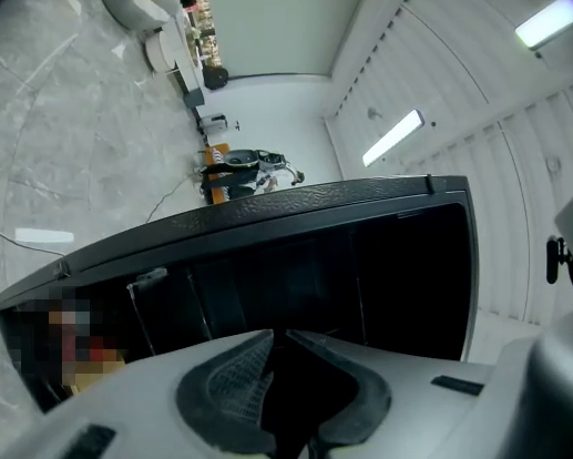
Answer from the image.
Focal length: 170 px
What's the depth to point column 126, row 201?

743 mm

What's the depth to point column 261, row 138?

3142 mm

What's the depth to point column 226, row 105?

2555 mm

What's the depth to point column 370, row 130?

2460 mm

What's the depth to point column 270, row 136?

3178 mm

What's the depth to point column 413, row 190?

141 mm

